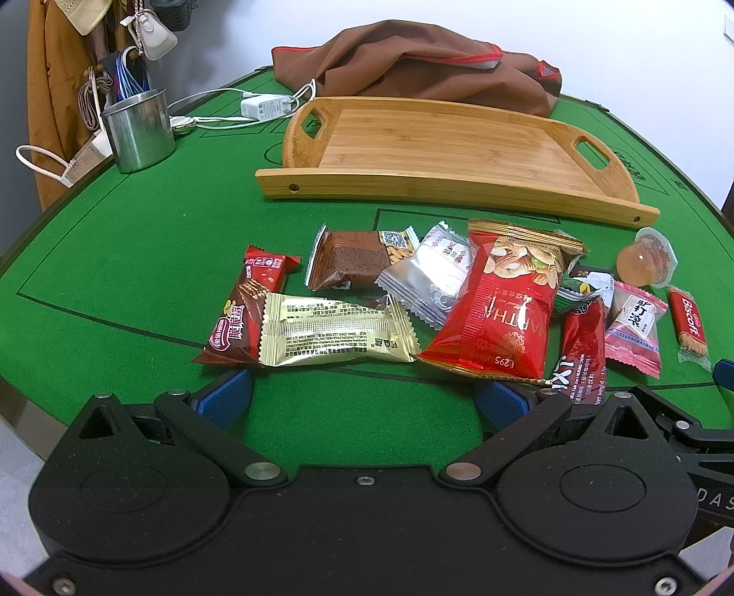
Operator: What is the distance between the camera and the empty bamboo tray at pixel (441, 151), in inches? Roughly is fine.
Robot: ~13 in
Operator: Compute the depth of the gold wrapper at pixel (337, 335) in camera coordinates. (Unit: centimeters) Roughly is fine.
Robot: ~16 cm
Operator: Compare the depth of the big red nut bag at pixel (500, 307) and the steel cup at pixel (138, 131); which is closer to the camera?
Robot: the big red nut bag
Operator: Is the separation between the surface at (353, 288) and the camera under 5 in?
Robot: no
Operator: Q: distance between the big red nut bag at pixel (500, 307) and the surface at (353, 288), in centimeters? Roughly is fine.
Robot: ~9 cm
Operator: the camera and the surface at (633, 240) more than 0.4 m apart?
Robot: no
